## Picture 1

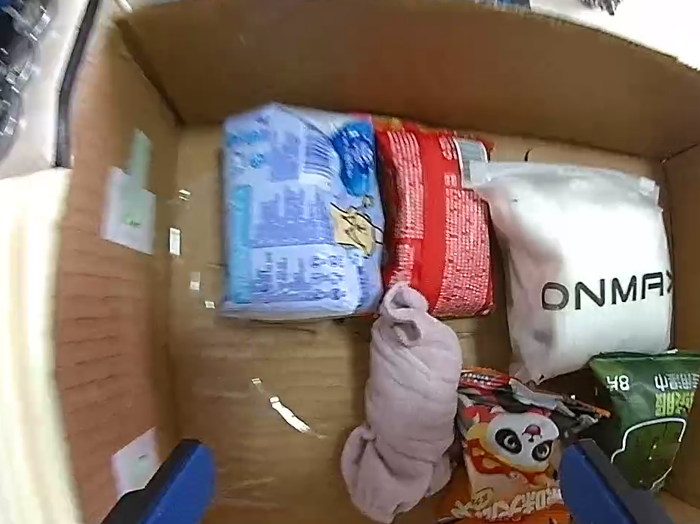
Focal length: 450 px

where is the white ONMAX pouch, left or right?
right
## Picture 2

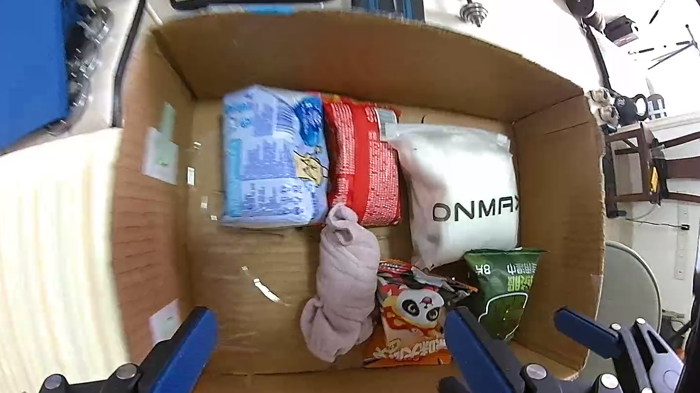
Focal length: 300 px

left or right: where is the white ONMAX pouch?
right
